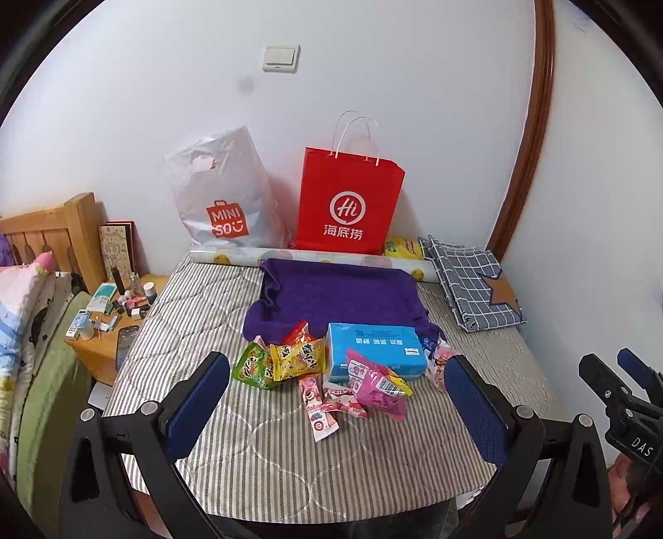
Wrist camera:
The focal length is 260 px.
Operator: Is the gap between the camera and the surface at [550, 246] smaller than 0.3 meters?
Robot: no
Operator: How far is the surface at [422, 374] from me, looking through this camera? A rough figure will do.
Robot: Roughly 43 centimeters from the viewpoint.
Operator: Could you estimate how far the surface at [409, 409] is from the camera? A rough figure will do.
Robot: About 36 centimeters from the camera.
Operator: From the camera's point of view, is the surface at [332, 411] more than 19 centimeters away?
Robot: yes
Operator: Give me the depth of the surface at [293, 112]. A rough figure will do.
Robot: 55 centimeters or so.
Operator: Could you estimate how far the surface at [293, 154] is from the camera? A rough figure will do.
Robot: Approximately 61 centimeters.
